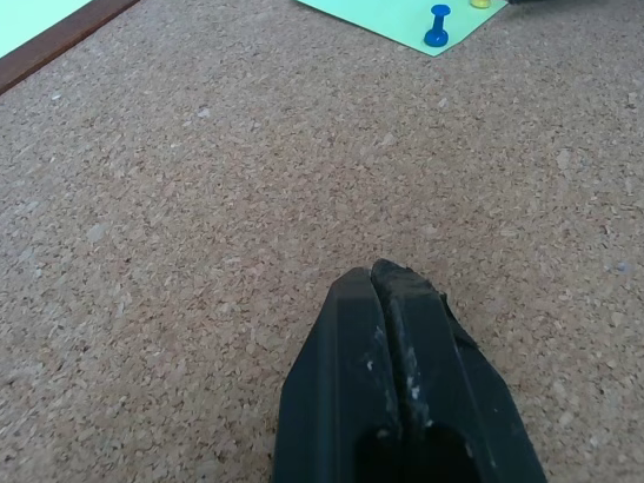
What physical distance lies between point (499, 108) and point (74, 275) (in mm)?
130

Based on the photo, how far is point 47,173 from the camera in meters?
0.140

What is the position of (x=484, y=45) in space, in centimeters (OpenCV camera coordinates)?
(5.9, -7.2, 16.7)

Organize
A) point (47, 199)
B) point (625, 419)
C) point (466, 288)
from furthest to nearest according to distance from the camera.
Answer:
point (47, 199)
point (466, 288)
point (625, 419)

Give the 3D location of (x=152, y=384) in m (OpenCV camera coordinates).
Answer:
(-0.035, 0.030, 0.097)

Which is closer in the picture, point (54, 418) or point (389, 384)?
point (389, 384)

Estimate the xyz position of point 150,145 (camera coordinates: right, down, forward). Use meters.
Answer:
(-0.053, -0.030, 0.145)

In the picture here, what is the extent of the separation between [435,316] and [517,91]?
0.351ft

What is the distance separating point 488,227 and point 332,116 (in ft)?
0.202

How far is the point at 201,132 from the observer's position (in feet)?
0.482

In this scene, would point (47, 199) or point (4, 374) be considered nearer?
point (4, 374)

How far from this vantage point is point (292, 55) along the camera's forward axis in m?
0.171

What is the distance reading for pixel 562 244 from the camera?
11.1cm

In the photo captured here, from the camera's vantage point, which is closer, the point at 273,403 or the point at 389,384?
the point at 389,384

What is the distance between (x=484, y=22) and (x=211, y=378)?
16.3cm

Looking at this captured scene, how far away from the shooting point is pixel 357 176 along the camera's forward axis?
130mm

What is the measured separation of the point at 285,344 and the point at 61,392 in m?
0.048

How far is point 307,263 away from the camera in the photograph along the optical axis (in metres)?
0.113

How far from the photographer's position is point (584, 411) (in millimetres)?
87

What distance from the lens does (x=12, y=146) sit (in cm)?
14.9

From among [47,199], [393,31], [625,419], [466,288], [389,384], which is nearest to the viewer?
[389,384]

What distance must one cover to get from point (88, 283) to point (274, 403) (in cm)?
5.6

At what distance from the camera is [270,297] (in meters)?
0.108
